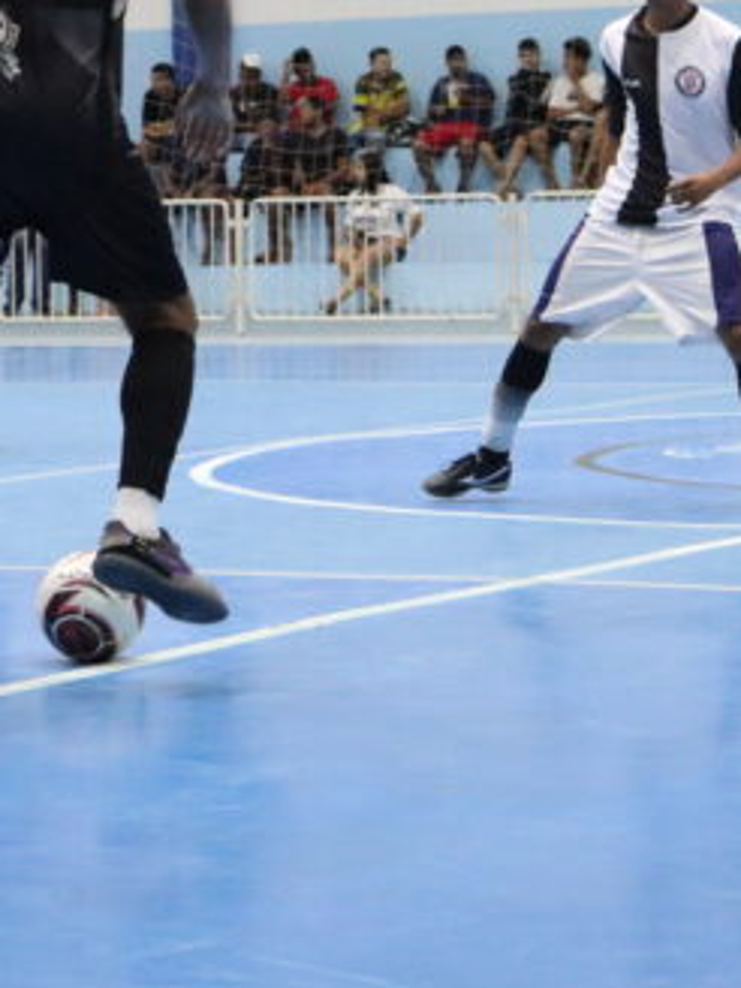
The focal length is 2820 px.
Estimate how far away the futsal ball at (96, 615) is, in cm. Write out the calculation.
Opposite edges: (44, 575), (126, 651)
Real size ≈ 23.8 cm
Size in pixels = √((126 - 44)² + (651 - 575)²) = 112 px
Depth = focal length × real size / size in pixels = 2820 × 23.8 / 112 = 599.2 cm
